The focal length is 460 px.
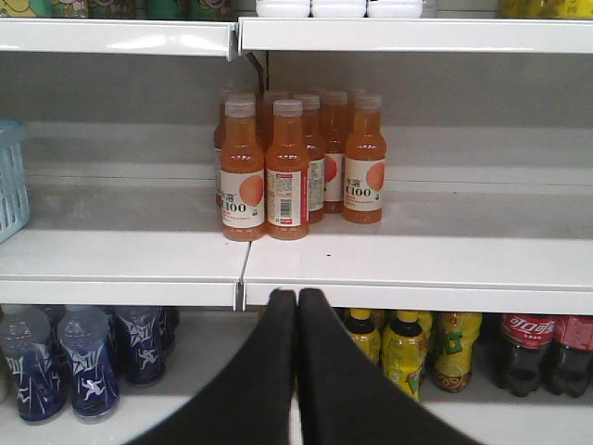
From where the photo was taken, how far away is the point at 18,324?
0.677m

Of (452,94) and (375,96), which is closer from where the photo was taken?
(375,96)

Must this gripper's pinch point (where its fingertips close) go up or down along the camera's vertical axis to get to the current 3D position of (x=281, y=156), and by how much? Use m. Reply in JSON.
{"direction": "up", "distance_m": 0.101}

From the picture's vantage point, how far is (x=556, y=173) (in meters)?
0.862

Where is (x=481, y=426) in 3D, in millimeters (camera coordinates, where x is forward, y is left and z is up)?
(729, -295, -346)

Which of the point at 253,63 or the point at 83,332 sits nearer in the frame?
the point at 83,332

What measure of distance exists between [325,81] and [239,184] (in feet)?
1.005

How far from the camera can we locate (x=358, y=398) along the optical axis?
0.070m

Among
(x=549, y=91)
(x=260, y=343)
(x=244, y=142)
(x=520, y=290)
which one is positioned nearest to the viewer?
(x=260, y=343)

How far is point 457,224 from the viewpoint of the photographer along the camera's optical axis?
732mm

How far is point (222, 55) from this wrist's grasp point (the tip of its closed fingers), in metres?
0.393

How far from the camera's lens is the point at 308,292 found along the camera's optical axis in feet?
0.367

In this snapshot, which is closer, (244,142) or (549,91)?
(244,142)

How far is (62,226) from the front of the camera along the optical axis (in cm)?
71.0

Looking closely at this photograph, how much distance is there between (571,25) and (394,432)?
50.0cm

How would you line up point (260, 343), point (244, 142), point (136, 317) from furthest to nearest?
point (136, 317) → point (244, 142) → point (260, 343)

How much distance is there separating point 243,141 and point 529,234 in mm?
456

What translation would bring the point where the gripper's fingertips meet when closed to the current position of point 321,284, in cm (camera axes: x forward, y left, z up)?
(44.9, -3.3, -6.5)

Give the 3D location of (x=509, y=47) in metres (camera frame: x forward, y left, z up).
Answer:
(0.452, -0.210, 0.156)

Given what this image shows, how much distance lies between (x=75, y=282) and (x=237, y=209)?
0.223 metres

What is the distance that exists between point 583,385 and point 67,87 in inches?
40.60

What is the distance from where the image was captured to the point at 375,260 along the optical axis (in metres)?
0.619

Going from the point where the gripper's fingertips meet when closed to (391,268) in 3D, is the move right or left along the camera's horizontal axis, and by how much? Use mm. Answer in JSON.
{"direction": "right", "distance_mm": 127}

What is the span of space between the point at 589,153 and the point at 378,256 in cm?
50.6

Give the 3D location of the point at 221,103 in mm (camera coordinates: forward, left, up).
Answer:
(706, 111, 160)

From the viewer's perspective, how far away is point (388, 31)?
0.450 m

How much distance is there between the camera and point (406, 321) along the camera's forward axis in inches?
26.58
